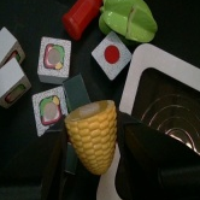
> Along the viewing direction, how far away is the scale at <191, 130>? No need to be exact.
roughly 0.22 m
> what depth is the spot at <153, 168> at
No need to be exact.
roughly 0.08 m
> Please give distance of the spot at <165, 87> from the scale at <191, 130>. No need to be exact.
roughly 0.05 m
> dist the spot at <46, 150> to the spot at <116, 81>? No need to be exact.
roughly 0.15 m
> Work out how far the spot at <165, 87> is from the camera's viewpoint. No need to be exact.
roughly 0.22 m
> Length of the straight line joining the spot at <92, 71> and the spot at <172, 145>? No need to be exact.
roughly 0.16 m
